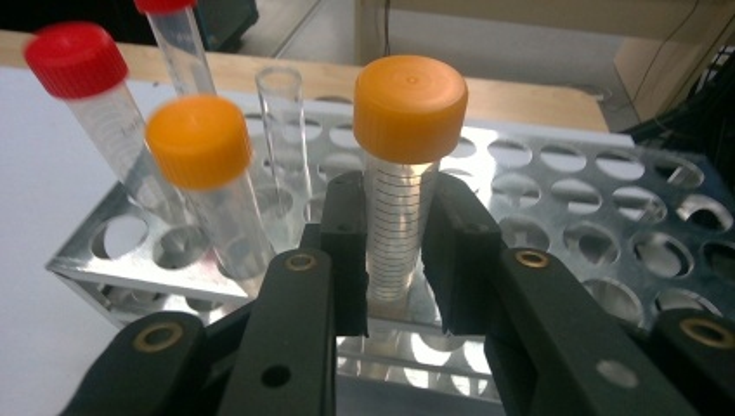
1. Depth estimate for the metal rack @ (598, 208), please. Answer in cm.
around 14.3 centimeters
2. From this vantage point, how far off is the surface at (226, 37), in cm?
around 162.1 centimeters
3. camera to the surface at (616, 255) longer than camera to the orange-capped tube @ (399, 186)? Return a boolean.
true
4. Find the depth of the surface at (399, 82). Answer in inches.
around 2.7 inches
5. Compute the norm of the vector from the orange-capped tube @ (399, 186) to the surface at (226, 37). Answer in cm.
around 181.5 centimeters
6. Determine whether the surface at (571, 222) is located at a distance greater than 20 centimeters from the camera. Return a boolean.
false
